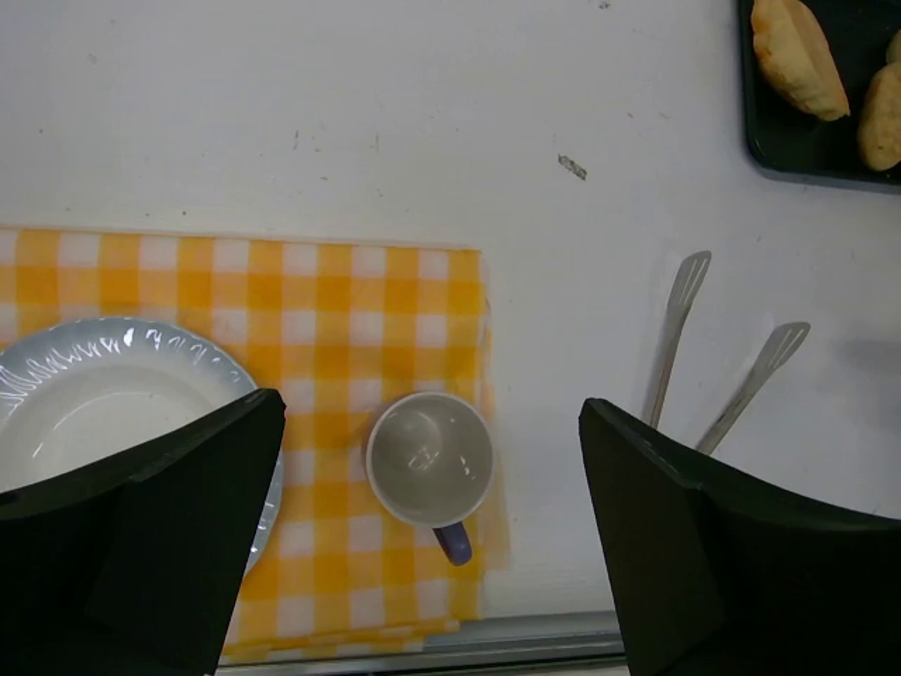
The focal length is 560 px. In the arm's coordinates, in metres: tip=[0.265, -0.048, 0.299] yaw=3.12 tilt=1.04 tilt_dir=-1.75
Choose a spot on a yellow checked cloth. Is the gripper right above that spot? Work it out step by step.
Yellow checked cloth: at (345, 327)
Spot straight below the gripper: (348, 412)
Offset right in the picture ~ -0.005 m
Offset up in the picture ~ 0.063 m
Picture right, in the arm's axes = (cos(yaw), sin(yaw)) = (cos(3.12), sin(3.12)) = (-1.000, 0.022)
Picture up, in the arm's axes = (-sin(yaw), cos(yaw)) = (-0.022, -1.000)
Move = offset right * picture right + offset up * picture up = -0.005 * (-1.000, 0.022) + 0.063 * (-0.022, -1.000) = (0.004, -0.063) m
Target = tip + move = (0.265, -0.048) + (0.004, -0.063) = (0.269, -0.111) m
Distance to move = sqrt(0.004**2 + (-0.063)**2) = 0.063 m
Lined up (within 0.02 m)? 0.063 >= 0.02, so no
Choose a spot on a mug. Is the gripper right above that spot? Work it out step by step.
Mug: at (430, 451)
Spot straight below the gripper: (348, 412)
Offset right in the picture ~ 0.058 m
Offset up in the picture ~ -0.027 m
Picture right, in the arm's axes = (cos(yaw), sin(yaw)) = (cos(3.12), sin(3.12)) = (-1.000, 0.022)
Picture up, in the arm's axes = (-sin(yaw), cos(yaw)) = (-0.022, -1.000)
Move = offset right * picture right + offset up * picture up = 0.058 * (-1.000, 0.022) + (-0.027) * (-0.022, -1.000) = (-0.057, 0.028) m
Target = tip + move = (0.265, -0.048) + (-0.057, 0.028) = (0.208, -0.020) m
Distance to move = sqrt((-0.057)**2 + 0.028**2) = 0.064 m
Lined up (within 0.02 m)? 0.064 >= 0.02, so no
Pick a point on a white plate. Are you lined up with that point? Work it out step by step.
White plate: at (92, 387)
Spot straight below the gripper: (348, 412)
Offset right in the picture ~ -0.170 m
Offset up in the picture ~ 0.013 m
Picture right, in the arm's axes = (cos(yaw), sin(yaw)) = (cos(3.12), sin(3.12)) = (-1.000, 0.022)
Picture up, in the arm's axes = (-sin(yaw), cos(yaw)) = (-0.022, -1.000)
Move = offset right * picture right + offset up * picture up = -0.170 * (-1.000, 0.022) + 0.013 * (-0.022, -1.000) = (0.170, -0.017) m
Target = tip + move = (0.265, -0.048) + (0.170, -0.017) = (0.435, -0.065) m
Distance to move = sqrt(0.170**2 + (-0.017)**2) = 0.171 m
Lined up (within 0.02 m)? 0.171 >= 0.02, so no
